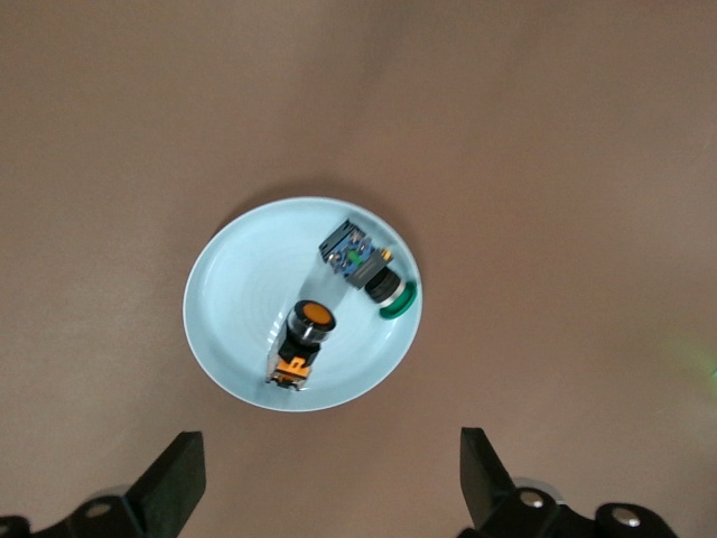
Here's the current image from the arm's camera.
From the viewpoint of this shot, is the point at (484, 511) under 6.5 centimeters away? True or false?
False
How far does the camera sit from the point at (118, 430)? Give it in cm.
I'd say 36.7 centimeters.
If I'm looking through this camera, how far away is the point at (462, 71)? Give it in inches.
12.4 inches.
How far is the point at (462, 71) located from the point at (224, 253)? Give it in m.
About 0.220 meters apart.
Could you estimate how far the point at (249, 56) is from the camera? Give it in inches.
Its depth is about 11.2 inches.
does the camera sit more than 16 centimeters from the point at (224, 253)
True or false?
True
